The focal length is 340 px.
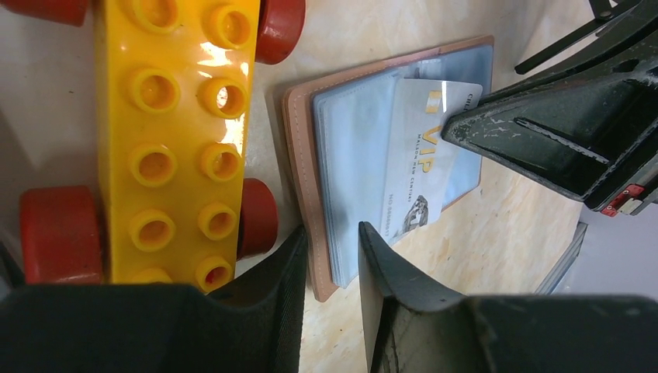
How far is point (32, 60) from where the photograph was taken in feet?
0.25

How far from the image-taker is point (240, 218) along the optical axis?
0.10 metres

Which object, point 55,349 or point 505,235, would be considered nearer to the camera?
point 55,349

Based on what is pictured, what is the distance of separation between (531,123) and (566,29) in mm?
184

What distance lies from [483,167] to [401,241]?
99 mm

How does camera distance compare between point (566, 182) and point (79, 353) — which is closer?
point (79, 353)

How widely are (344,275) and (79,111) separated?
0.407 feet

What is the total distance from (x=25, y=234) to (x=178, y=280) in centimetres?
3.5

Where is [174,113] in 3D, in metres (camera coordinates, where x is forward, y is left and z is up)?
(0.075, 0.036, 0.017)

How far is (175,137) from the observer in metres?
0.08

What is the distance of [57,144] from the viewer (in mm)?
85

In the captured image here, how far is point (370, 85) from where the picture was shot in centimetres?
14.0

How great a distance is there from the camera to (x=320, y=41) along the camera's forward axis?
0.13m

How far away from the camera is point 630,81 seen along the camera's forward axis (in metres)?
0.15

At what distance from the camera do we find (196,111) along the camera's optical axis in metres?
0.08

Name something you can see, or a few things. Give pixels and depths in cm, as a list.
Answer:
- white credit card (424,155): 18.1 cm

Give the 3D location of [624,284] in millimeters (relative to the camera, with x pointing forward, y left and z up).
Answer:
(645, -564, -189)

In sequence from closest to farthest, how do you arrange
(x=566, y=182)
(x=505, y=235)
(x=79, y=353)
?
(x=79, y=353)
(x=566, y=182)
(x=505, y=235)
